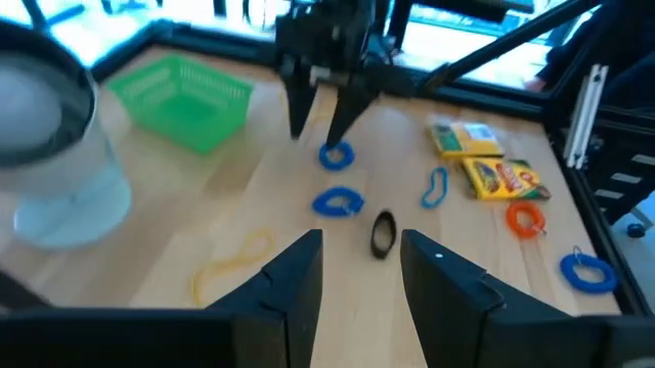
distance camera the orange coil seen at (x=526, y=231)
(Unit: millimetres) 392
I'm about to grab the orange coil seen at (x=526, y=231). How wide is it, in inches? 2
